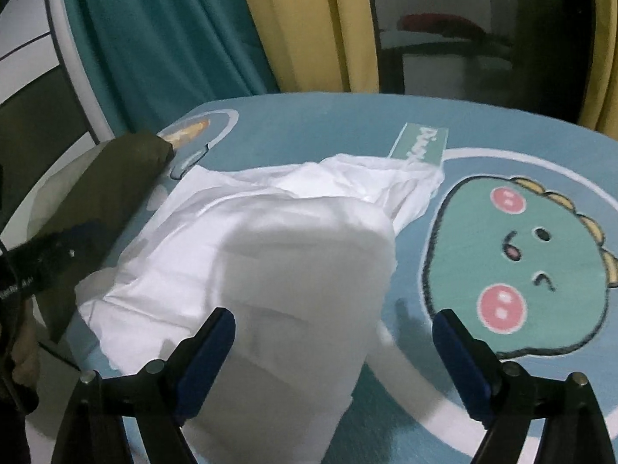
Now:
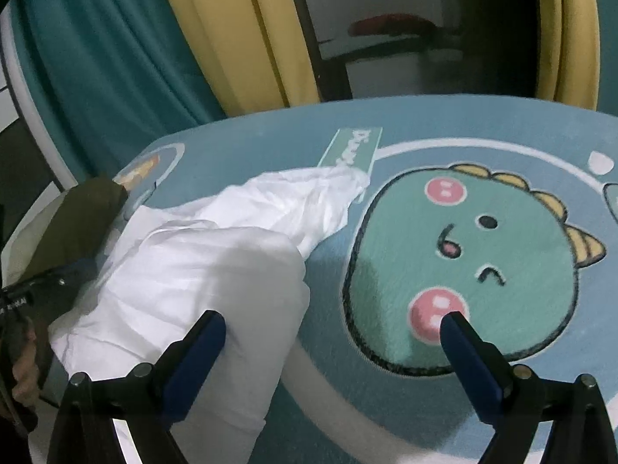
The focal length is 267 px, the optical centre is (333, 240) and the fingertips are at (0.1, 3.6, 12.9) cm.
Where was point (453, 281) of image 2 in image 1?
[514, 281]
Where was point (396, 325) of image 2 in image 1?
[468, 313]
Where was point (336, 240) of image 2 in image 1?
[414, 228]
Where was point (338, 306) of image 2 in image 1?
[418, 290]
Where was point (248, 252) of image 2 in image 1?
[347, 224]
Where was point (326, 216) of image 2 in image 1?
[407, 207]
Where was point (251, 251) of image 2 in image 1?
[351, 223]
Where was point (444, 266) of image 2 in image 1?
[508, 266]
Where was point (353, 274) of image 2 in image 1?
[431, 262]
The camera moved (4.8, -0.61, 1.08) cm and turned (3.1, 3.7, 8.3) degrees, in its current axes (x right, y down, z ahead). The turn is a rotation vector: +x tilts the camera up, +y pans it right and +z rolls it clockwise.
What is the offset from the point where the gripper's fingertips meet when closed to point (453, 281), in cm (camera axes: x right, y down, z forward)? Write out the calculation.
Match in image 1: (514, 281)
Lens distortion: too large to triangulate
Estimated depth ≈ 15.3 cm
Right of the camera ≈ 7.4 cm
Down from the camera ≈ 2.6 cm
From the fingertips = (right, down, depth) - fingertips = (7.4, 2.6, 15.3) - (0.1, 3.6, 12.9) = (7.3, -1.0, 2.4) cm
Between the fingers? no
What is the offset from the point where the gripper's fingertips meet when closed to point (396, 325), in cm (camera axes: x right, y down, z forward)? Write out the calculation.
Match in image 1: (468, 313)
Lens distortion: too large to triangulate
Estimated depth ≈ 14.5 cm
Right of the camera ≈ 3.6 cm
Down from the camera ≈ 4.9 cm
From the fingertips = (right, down, depth) - fingertips = (3.6, 4.9, 14.5) - (0.1, 3.6, 12.9) = (3.5, 1.3, 1.6) cm
Between the fingers? maybe
